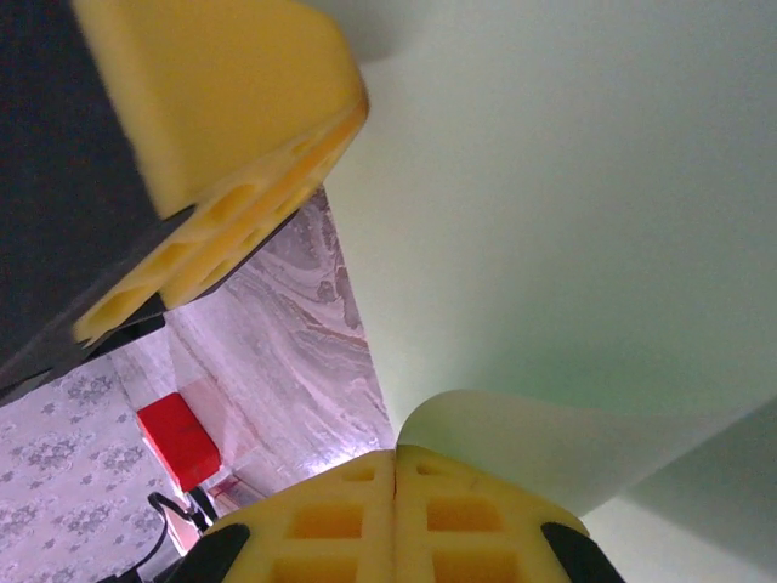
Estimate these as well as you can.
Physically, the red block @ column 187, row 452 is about 64 mm in length.
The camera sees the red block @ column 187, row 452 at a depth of 317 mm.
